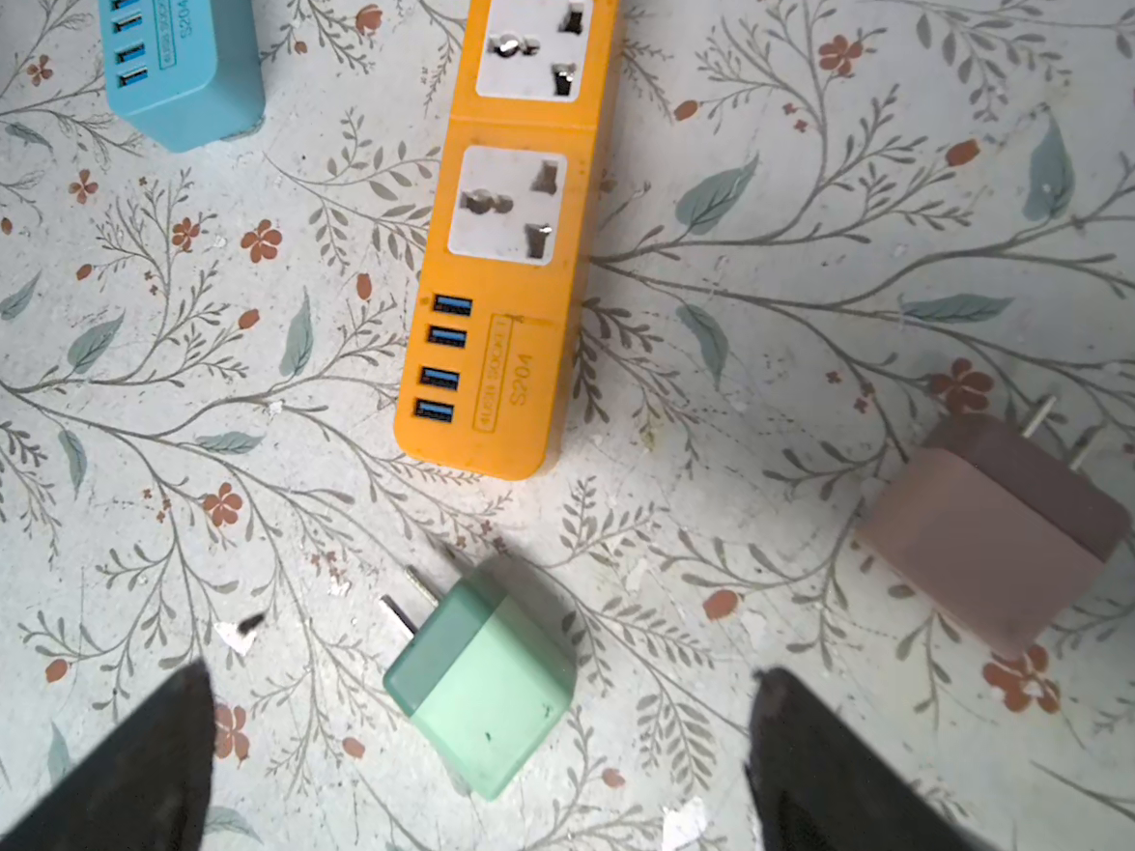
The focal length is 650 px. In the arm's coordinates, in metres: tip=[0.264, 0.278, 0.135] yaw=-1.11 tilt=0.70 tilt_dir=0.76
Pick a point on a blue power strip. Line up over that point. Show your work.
Blue power strip: pixel (184, 91)
Spot straight below the gripper: (569, 573)
Offset right in the image ≈ -0.131 m
Offset up in the image ≈ 0.160 m
Image right, in the arm's axes = (cos(yaw), sin(yaw)) = (cos(-1.11), sin(-1.11)) = (0.445, -0.896)
Image up, in the arm's axes = (-sin(yaw), cos(yaw)) = (0.896, 0.445)
Move = offset right * image right + offset up * image up = -0.131 * (0.445, -0.896) + 0.160 * (0.896, 0.445) = (0.085, 0.189) m
Goal = tip + move = (0.264, 0.278) + (0.085, 0.189) = (0.349, 0.467) m
Length of the move = sqrt(0.085^2 + 0.189^2) = 0.207 m
Lined up before moving (within 0.02 m)? 0.207 >= 0.02, so no
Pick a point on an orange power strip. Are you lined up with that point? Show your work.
Orange power strip: pixel (526, 135)
Spot straight below the gripper: (569, 573)
Offset right in the image ≈ -0.005 m
Offset up in the image ≈ 0.129 m
Image right, in the arm's axes = (cos(yaw), sin(yaw)) = (cos(-1.11), sin(-1.11)) = (0.445, -0.896)
Image up, in the arm's axes = (-sin(yaw), cos(yaw)) = (0.896, 0.445)
Move = offset right * image right + offset up * image up = -0.005 * (0.445, -0.896) + 0.129 * (0.896, 0.445) = (0.113, 0.062) m
Goal = tip + move = (0.264, 0.278) + (0.113, 0.062) = (0.377, 0.340) m
Length of the move = sqrt(0.113^2 + 0.062^2) = 0.129 m
Lined up (within 0.02 m)? 0.129 >= 0.02, so no
